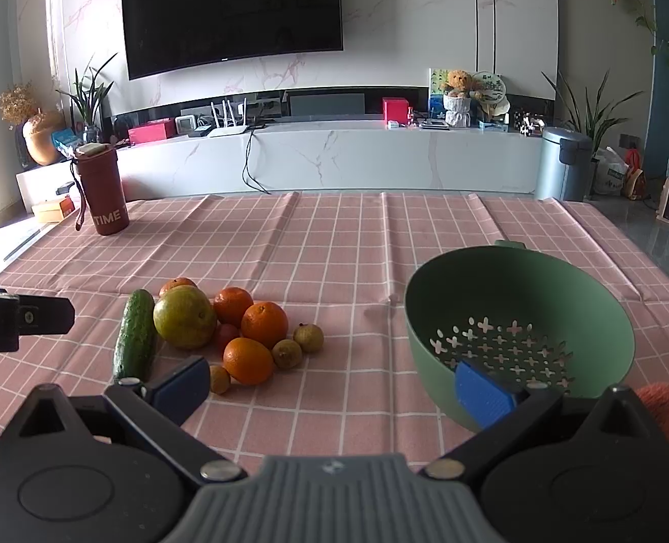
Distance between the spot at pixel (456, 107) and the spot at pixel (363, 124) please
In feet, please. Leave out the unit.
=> 1.6
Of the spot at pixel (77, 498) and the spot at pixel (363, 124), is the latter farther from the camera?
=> yes
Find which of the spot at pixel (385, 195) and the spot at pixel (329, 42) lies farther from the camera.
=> spot at pixel (329, 42)
